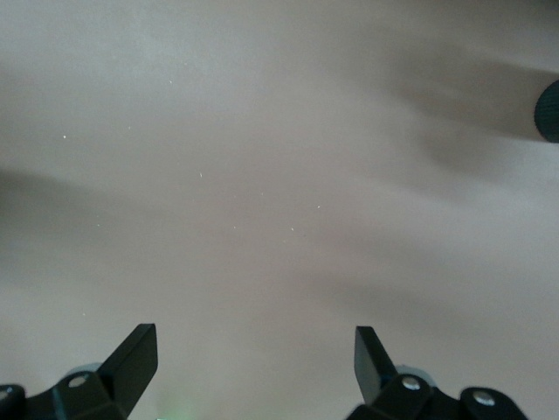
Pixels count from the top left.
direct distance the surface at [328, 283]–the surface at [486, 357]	31.4 cm
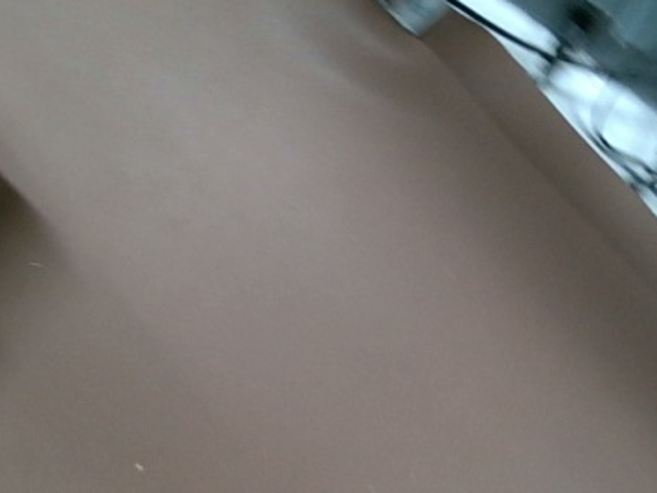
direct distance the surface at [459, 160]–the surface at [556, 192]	8.6 cm
